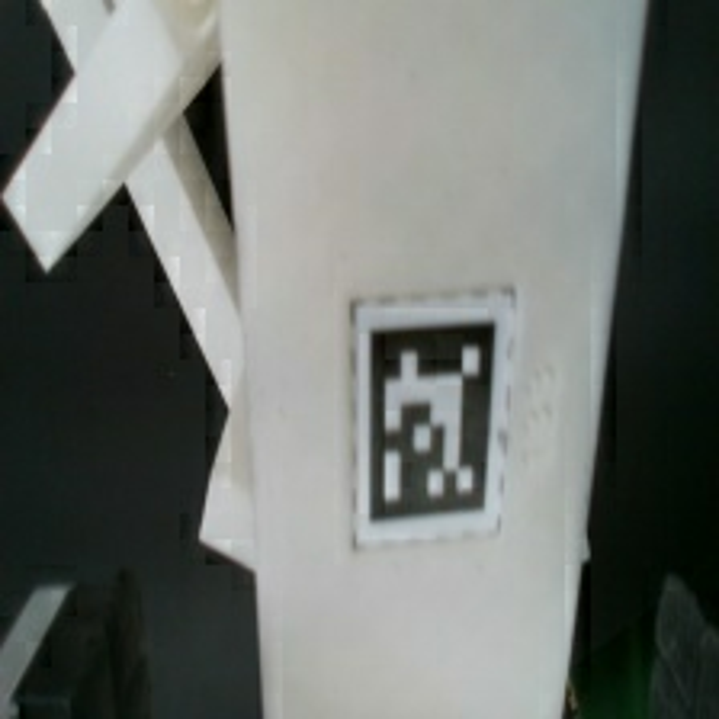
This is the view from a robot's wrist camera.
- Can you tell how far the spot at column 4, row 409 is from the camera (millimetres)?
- 266 mm
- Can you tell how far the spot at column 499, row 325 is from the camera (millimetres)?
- 78 mm
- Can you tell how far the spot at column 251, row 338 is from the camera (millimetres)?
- 74 mm
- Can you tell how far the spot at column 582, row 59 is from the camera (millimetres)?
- 70 mm
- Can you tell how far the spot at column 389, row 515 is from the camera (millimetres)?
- 84 mm
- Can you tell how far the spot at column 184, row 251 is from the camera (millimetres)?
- 224 mm
